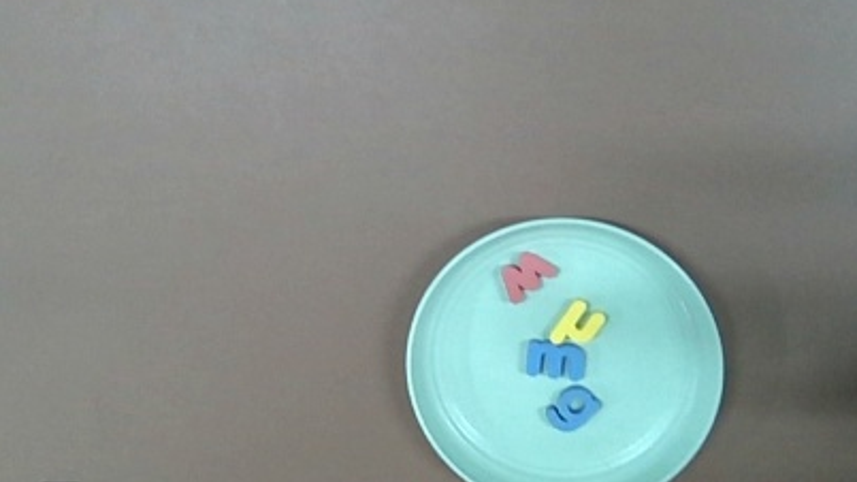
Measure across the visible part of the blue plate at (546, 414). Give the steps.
True size ≈ 19.9 cm
Opposite edges: (409, 392), (718, 336)
Size in pixels = sqrt((718 - 409)^2 + (392 - 336)^2) = 314 px
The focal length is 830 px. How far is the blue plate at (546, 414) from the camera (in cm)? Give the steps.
Depth = focal length * true size / size in pixels = 830 * 19.9 / 314 = 52.6 cm
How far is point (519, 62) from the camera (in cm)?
52.9
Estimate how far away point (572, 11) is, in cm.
51.8
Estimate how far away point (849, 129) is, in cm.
50.2
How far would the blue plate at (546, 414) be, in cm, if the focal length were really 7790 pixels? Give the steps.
Depth = focal length * true size / size in pixels = 7790 * 19.9 / 314 = 493.7 cm
